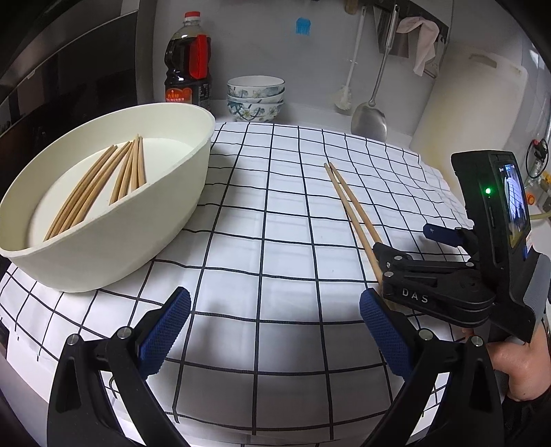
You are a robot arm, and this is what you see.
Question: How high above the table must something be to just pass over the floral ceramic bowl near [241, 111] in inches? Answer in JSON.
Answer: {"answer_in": 2.1}

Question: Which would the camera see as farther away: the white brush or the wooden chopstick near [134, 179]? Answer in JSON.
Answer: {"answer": "white brush"}

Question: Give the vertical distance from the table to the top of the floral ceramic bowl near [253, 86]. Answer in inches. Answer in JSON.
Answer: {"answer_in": 3.9}

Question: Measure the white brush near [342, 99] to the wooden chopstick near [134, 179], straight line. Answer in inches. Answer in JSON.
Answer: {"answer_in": 18.5}

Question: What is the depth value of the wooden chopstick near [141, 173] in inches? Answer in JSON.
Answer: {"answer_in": 7.8}

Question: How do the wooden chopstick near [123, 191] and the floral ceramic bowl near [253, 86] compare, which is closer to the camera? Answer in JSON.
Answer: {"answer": "wooden chopstick"}

